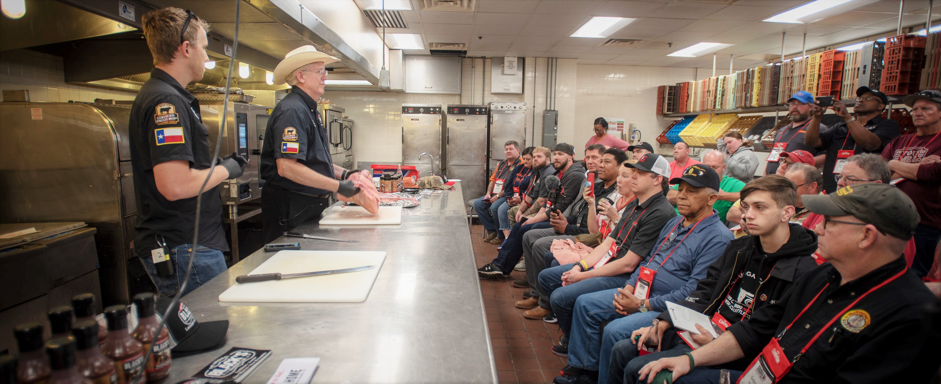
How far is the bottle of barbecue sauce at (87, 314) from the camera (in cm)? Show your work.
Opposite edges: (78, 294), (101, 344)
Actual size ≈ 9.4 cm
Size in pixels = √((101 − 78)² + (344 − 294)²) = 55 px
Focal length ≈ 430 px
Depth = focal length × actual size ÷ size in pixels = 430 × 9.4 ÷ 55 = 73.5 cm
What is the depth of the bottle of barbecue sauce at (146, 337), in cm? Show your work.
Opposite edges: (135, 295), (164, 377)
Actual size ≈ 16.8 cm
Size in pixels = √((164 − 135)² + (377 − 295)²) = 87 px
Depth = focal length × actual size ÷ size in pixels = 430 × 16.8 ÷ 87 = 83.0 cm
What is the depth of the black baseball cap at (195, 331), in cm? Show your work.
Opposite edges: (155, 306), (226, 334)
Actual size ≈ 17.6 cm
Size in pixels = √((226 − 155)² + (334 − 306)²) = 76 px
Depth = focal length × actual size ÷ size in pixels = 430 × 17.6 ÷ 76 = 99.6 cm
